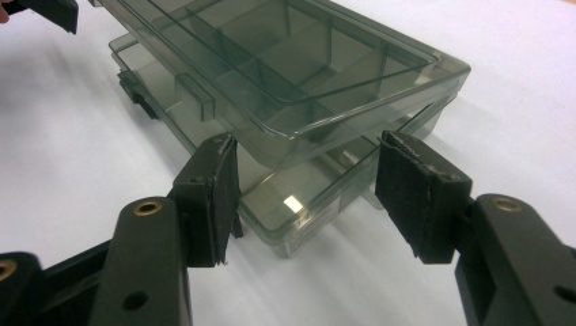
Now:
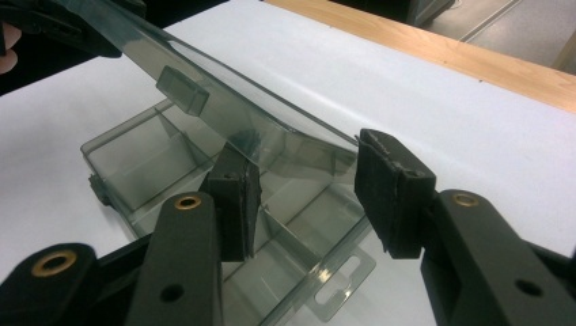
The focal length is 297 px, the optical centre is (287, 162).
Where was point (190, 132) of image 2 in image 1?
[225, 29]
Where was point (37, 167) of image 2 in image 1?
[63, 76]
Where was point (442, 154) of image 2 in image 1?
[504, 68]
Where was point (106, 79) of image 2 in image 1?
out of view
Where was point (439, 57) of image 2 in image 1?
out of view
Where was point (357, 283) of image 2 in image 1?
hidden
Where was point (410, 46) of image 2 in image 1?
out of view
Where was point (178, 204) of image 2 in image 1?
on the gripper
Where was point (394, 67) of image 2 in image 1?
out of view
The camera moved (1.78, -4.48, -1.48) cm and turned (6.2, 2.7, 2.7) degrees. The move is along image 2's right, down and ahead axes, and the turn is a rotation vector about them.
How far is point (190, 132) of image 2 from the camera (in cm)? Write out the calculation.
In image 1: (225, 29)
Lens distortion: small
Corrected for the turn = (225, 29) rotated by (-6.2, -2.7, -2.7) degrees = (208, 68)
Shift in y = 68 - 132 = -64 px
Pixels from centre = 68 - 162 = -94 px
Depth = (focal length * move down - pixels from centre * move ahead) / shift = (297 * (-4.48) - (-94) * (-1.48)) / (-64) = (-1330.56 - 139.12) / (-64) = -1469.68 / (-64) = 23.0 cm
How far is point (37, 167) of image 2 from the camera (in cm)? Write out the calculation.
In image 1: (63, 76)
Lens distortion: small
Corrected for the turn = (63, 76) rotated by (-6.2, -2.7, -2.7) degrees = (43, 118)
Shift in y = 118 - 167 = -49 px
Pixels from centre = 118 - 162 = -44 px
Depth = (focal length * move down - pixels from centre * move ahead) / shift = (297 * (-4.48) - (-44) * (-1.48)) / (-49) = (-1330.56 - 65.12) / (-49) = -1395.68 / (-49) = 28.5 cm
